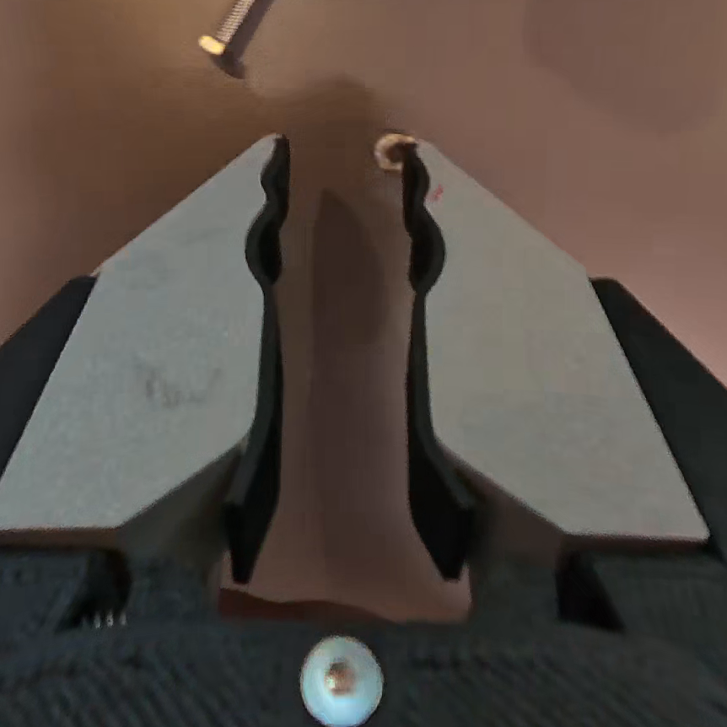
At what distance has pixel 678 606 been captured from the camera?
6.5cm

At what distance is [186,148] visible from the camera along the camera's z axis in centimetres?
17.4

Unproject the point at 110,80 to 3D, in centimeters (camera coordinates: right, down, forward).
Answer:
(-6.9, -7.8, 17.1)

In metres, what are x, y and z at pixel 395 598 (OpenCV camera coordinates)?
(0.008, 0.057, 0.197)

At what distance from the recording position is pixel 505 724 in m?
0.06

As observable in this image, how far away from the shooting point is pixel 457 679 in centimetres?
5.7

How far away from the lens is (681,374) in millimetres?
83

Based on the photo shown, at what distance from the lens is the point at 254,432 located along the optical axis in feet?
0.25

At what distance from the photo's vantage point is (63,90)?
0.565 ft

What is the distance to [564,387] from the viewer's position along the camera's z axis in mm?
81

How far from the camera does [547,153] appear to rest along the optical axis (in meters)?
0.17
